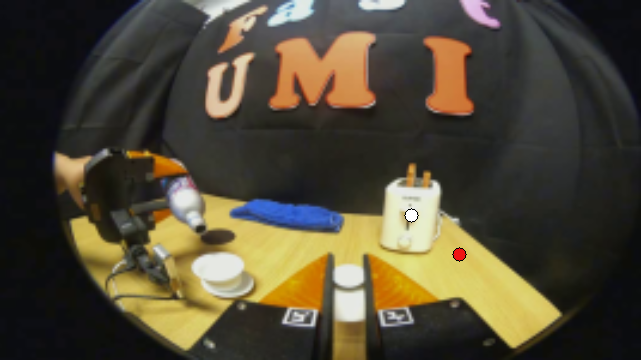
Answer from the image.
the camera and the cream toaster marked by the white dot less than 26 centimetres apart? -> no
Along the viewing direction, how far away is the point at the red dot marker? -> roughly 31.7 centimetres
